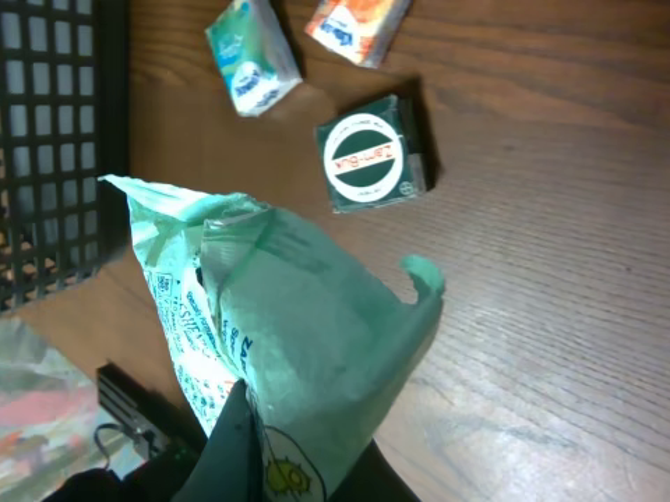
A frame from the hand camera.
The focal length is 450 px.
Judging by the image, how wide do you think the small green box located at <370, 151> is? 6.3 cm
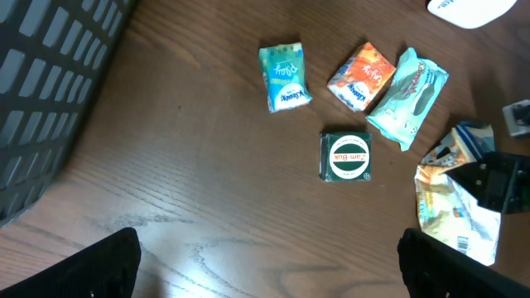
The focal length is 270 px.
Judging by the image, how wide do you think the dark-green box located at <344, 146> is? 6.6 cm
